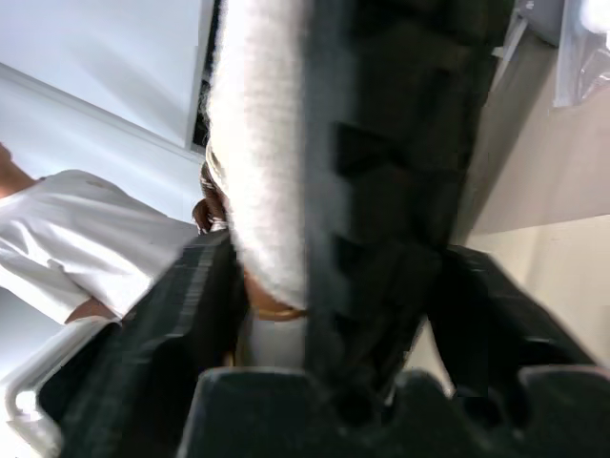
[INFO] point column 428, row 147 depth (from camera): 7 cm
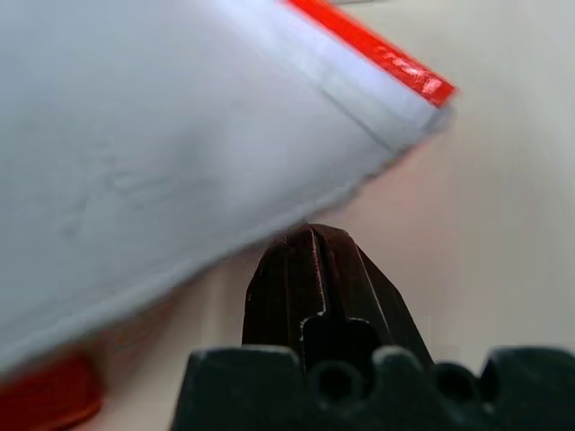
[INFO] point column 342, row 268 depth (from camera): 7 cm
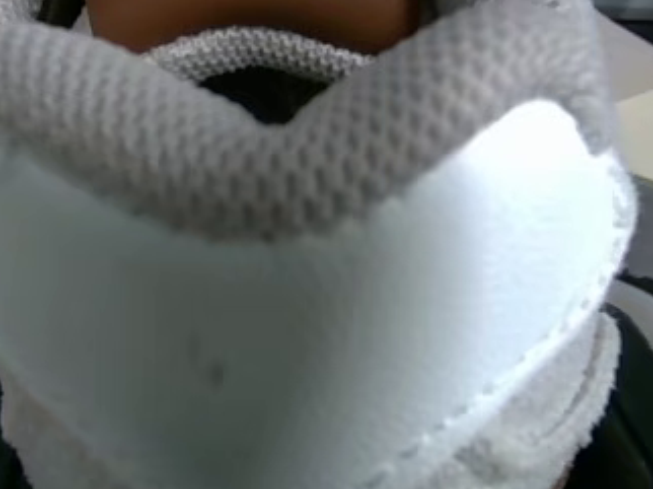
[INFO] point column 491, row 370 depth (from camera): 6 cm
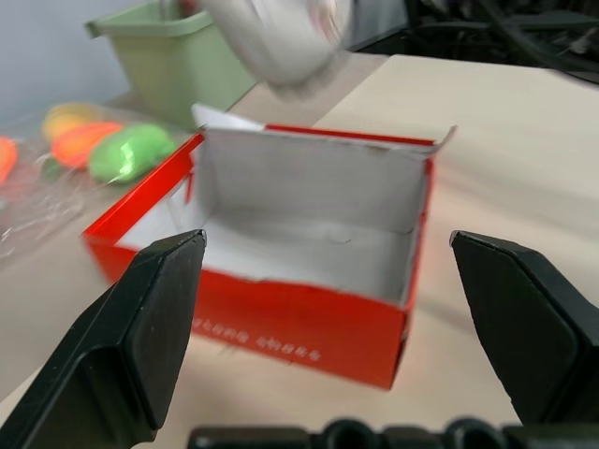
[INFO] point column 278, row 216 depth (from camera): 34 cm
